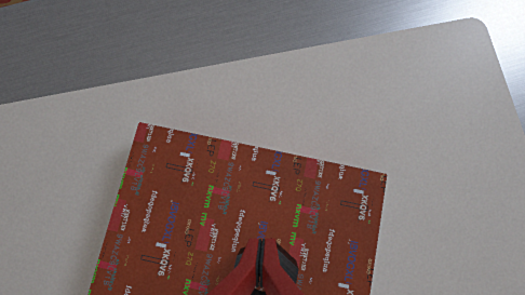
the book forward offset from fingertips along the gripper's pointing direction = 3 inches
the book L/R of the gripper = left
